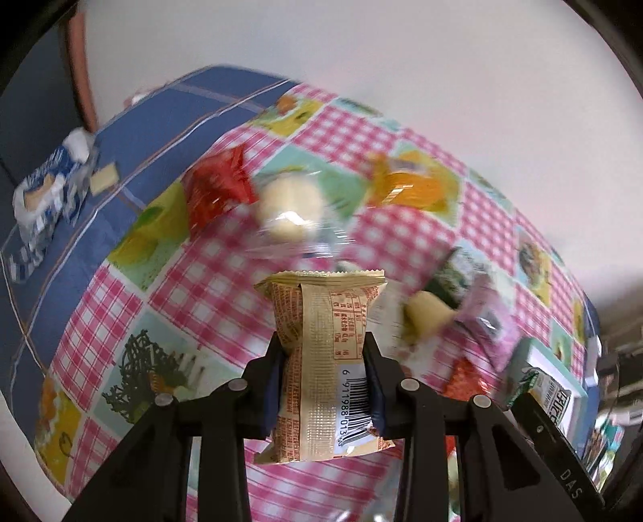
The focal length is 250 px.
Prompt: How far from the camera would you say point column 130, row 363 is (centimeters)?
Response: 14.7 centimeters.

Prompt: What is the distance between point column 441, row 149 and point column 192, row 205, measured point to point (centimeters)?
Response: My estimate is 38.5 centimeters.

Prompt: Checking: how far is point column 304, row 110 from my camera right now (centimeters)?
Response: About 31.6 centimeters.

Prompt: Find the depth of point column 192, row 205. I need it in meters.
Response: Around 0.185 meters.

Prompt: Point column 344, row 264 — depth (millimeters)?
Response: 227 millimeters or so.

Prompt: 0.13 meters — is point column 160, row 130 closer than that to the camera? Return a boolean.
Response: false

